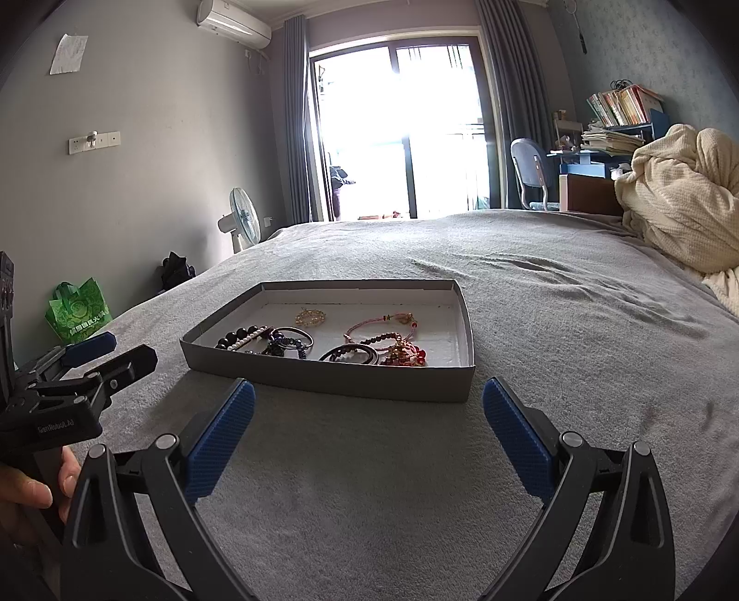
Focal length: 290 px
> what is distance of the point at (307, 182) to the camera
about 94.3 in
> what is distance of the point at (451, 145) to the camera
about 90.4 in
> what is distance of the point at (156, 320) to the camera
about 15.7 in
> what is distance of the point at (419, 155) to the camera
about 96.8 in
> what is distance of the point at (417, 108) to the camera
about 87.9 in
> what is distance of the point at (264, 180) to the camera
about 90.4 in
